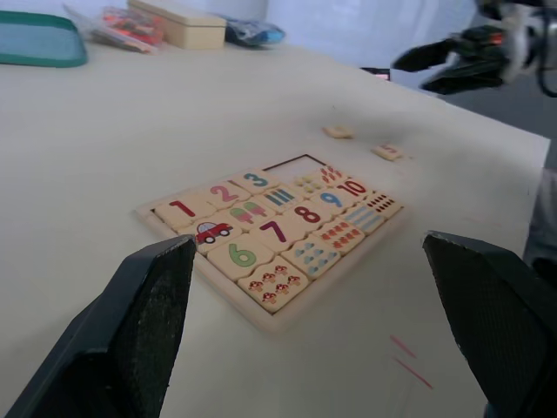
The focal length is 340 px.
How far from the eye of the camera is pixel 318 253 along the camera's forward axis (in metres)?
0.227

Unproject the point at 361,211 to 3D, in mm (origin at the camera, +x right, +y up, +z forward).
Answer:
(70, -2, 285)

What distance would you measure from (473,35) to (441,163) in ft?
0.474

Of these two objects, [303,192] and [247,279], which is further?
[303,192]

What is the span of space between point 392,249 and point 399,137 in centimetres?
26.8

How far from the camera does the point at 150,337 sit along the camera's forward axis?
0.223 feet

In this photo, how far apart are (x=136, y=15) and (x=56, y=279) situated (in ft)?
2.129

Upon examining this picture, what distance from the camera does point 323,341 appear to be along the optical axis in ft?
0.579

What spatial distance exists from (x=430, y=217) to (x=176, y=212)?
221mm

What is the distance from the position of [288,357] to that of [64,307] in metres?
0.108

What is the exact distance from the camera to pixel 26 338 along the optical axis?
0.471ft

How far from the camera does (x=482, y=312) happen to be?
0.075 metres

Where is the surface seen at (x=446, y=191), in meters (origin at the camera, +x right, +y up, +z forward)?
(0.181, 0.019, 0.363)

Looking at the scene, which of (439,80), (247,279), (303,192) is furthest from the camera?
(439,80)

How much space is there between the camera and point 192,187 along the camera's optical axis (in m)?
0.263

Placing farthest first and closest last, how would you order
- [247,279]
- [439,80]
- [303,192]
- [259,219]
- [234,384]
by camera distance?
[439,80] > [303,192] > [259,219] > [247,279] > [234,384]

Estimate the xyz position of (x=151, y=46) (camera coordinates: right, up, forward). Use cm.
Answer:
(-20.4, 26.5, 55.5)

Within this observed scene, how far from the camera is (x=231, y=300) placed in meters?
0.184

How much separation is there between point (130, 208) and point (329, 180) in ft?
0.567

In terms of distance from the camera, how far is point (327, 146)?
0.393 m

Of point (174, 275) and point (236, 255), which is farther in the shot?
point (236, 255)

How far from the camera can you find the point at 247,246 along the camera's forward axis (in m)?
0.218

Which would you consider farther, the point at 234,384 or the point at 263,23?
the point at 263,23
